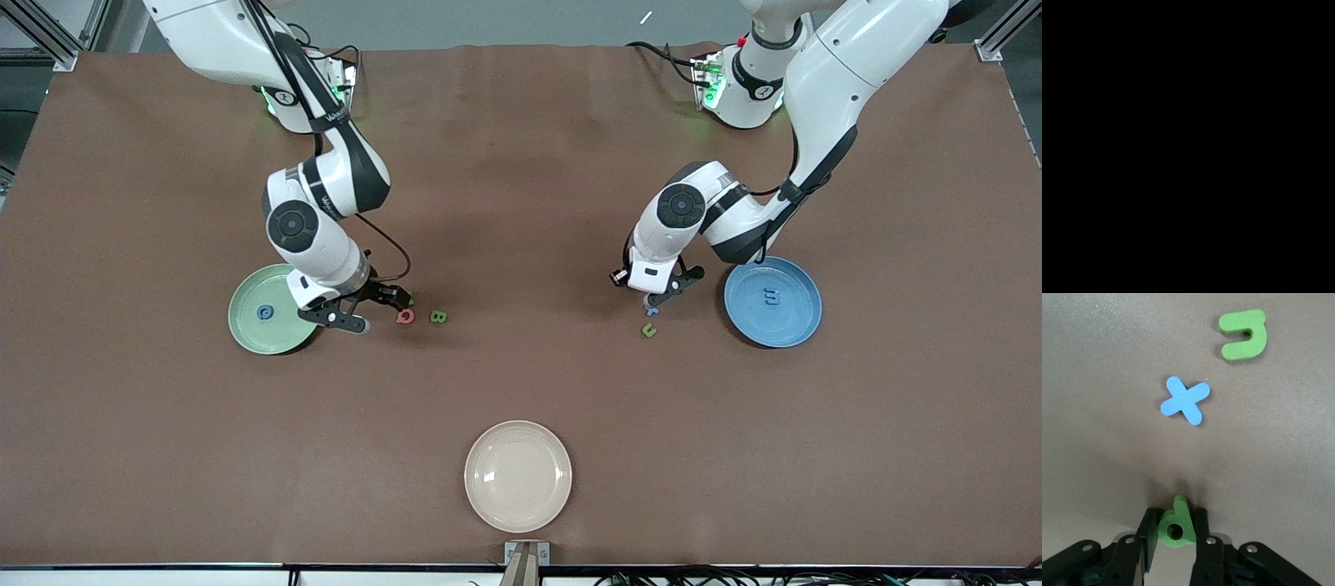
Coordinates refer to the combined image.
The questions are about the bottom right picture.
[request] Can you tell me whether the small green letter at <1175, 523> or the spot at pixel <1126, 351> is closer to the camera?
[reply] spot at pixel <1126, 351>
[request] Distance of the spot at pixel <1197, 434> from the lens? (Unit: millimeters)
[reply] 143
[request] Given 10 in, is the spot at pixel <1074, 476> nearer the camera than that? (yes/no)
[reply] Yes.
